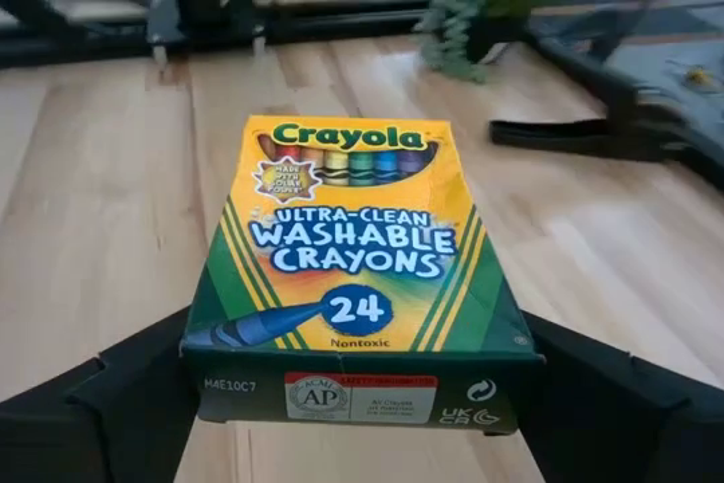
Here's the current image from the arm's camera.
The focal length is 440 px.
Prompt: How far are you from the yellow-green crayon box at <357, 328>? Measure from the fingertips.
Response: 3.0 cm

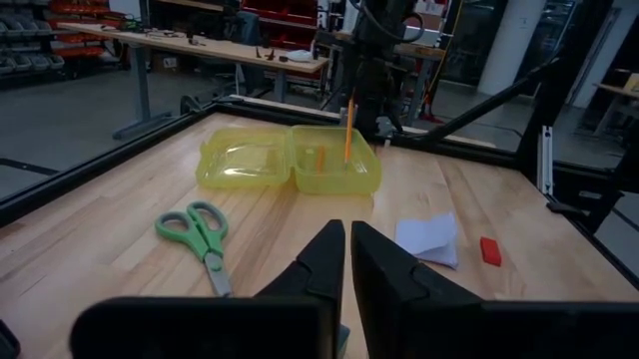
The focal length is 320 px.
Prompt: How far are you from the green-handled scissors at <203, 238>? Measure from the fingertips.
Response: 30.3 cm

